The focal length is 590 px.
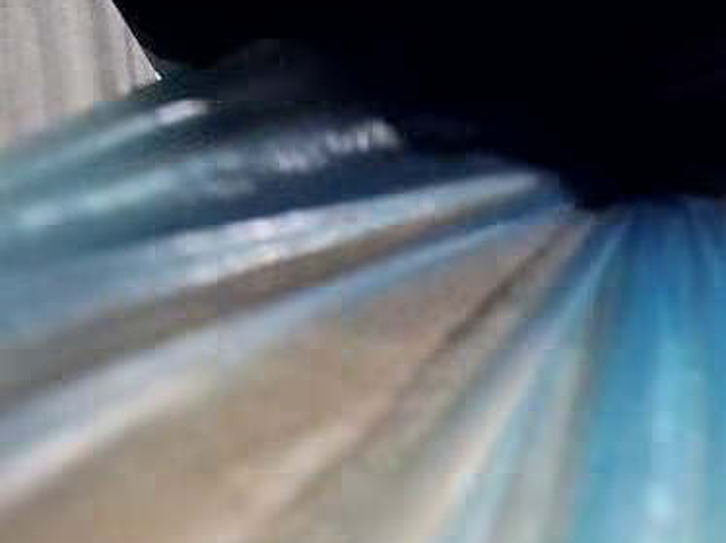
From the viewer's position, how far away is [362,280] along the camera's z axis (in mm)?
123

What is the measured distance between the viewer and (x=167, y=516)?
4.20 inches

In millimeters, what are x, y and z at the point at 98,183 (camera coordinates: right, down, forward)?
(-59, -19, 152)

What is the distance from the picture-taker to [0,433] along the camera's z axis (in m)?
0.12

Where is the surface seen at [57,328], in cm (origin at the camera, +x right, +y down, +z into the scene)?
(-5.9, 1.2, 13.1)

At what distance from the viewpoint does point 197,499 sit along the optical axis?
109 millimetres

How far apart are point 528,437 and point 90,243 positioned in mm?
107

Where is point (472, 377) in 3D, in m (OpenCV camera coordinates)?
(0.022, 0.021, 0.116)

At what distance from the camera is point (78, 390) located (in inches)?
4.70

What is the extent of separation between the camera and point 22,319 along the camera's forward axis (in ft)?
0.44

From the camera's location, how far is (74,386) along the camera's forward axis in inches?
4.73

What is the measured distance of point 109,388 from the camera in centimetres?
11.8

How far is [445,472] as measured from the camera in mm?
113

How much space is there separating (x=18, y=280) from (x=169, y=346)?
1.47 inches
